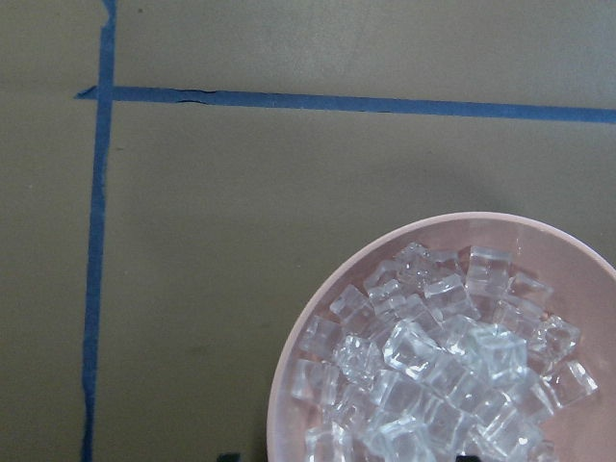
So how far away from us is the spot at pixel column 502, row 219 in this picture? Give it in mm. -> about 217 millimeters
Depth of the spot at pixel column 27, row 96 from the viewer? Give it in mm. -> about 297 millimeters
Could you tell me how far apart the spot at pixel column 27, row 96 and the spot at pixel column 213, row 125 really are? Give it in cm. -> about 12.4 centimeters
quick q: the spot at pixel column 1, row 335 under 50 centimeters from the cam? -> yes
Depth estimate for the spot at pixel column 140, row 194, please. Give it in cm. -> about 30.0 centimeters
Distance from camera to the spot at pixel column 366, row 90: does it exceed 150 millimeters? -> yes
